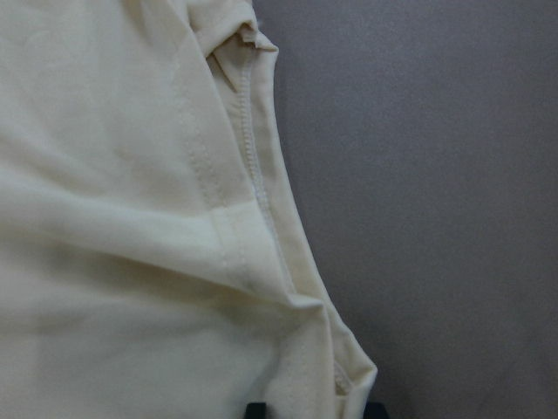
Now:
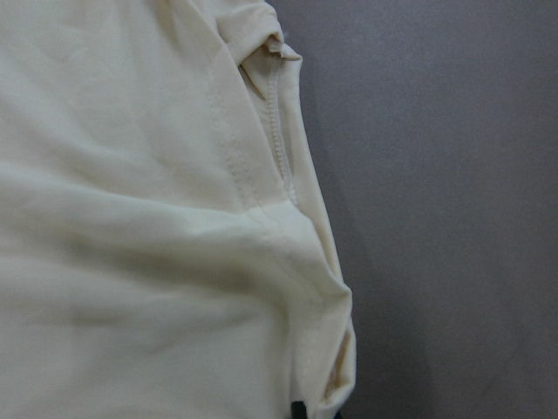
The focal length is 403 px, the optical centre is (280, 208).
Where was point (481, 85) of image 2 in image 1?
[475, 78]
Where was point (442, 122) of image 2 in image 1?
[434, 116]
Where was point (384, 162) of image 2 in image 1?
[373, 159]
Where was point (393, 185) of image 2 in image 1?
[382, 183]
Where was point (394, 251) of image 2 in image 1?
[383, 254]
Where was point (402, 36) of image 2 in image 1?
[392, 26]
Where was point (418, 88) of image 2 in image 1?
[408, 81]
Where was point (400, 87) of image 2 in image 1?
[390, 79]
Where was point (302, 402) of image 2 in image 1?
out of view
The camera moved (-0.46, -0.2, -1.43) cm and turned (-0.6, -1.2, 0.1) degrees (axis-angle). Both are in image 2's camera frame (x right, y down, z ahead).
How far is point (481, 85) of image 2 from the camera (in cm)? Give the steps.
Same point in image 1: (475, 78)
Lens distortion: small
Corrected for the turn = (475, 78) rotated by (0.6, 1.2, -0.1) degrees = (486, 72)
Parallax in y = 72 - 85 = -13 px
Pixels from centre = 72 - 208 = -136 px
Depth = (focal length * move down - pixels from centre * move ahead) / parallax = (403 * (-0.2) - (-136) * (-1.43)) / (-13) = (-80.6 - 194.48) / (-13) = -275.08 / (-13) = 21.2 cm
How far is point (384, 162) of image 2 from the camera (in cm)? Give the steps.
Same point in image 1: (373, 159)
Lens distortion: small
Corrected for the turn = (373, 159) rotated by (0.6, 1.2, -0.1) degrees = (382, 154)
Parallax in y = 154 - 162 = -8 px, too small to triangulate
Depth by eye: about 19.7 cm
